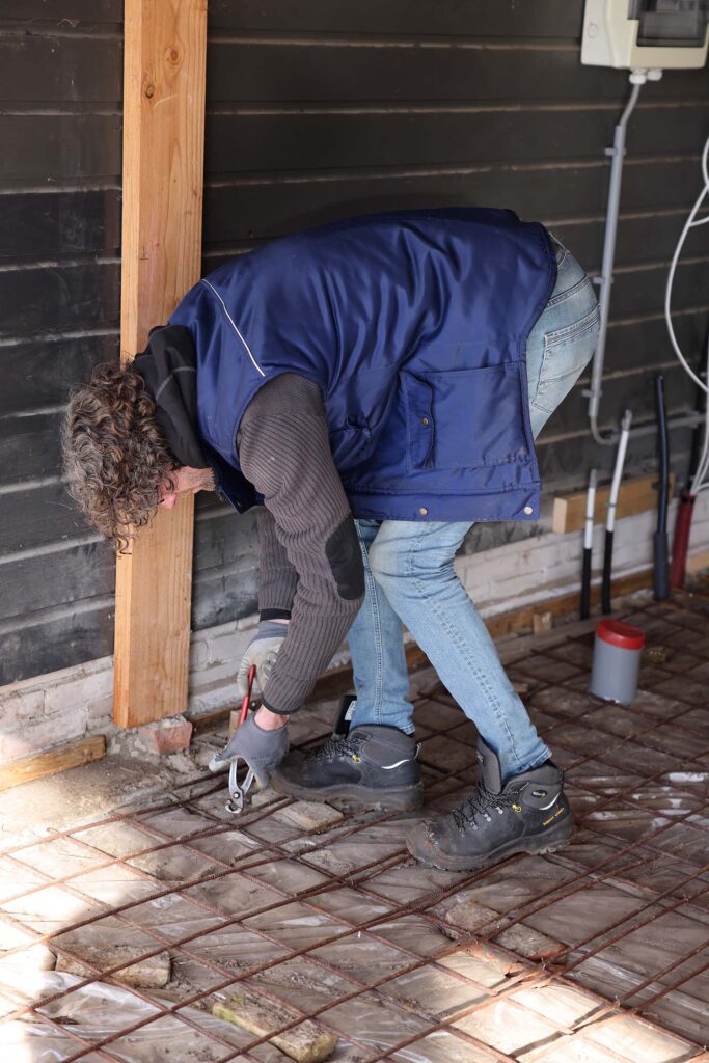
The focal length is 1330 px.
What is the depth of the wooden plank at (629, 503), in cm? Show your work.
Edge pixels: (552, 516), (674, 488)
Real span ~ 38.0 cm
Span in pixels = sqrt((674 - 552)**2 + (516 - 488)**2) = 125 px
Distance from the camera = focal length * real span / span in pixels = 1330 * 38.0 / 125 = 404.3 cm
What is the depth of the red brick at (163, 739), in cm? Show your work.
Edge pixels: (142, 741), (193, 728)
Real span ~ 12.2 cm
Span in pixels = sqrt((193 - 142)**2 + (741 - 728)**2) = 53 px
Distance from the camera = focal length * real span / span in pixels = 1330 * 12.2 / 53 = 306.2 cm
